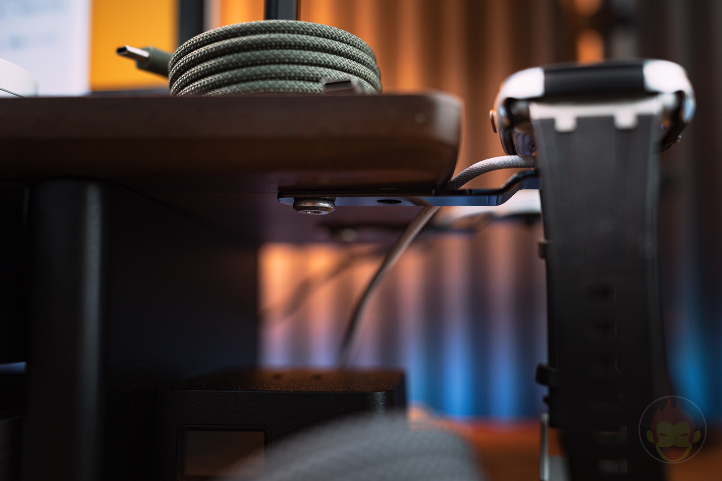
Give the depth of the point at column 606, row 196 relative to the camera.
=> 12.4cm.
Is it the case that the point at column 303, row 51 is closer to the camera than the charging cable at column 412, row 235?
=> Yes.
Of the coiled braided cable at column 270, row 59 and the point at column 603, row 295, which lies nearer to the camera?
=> The point at column 603, row 295.
